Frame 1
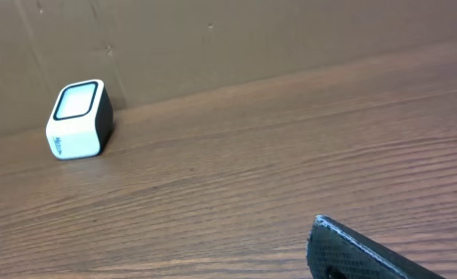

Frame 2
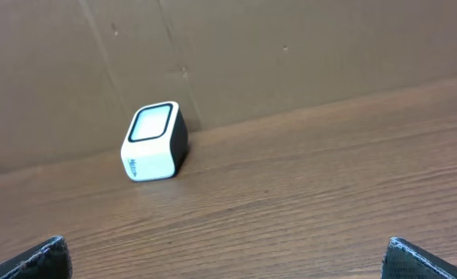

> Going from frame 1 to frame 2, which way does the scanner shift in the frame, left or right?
right
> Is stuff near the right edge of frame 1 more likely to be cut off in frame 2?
yes
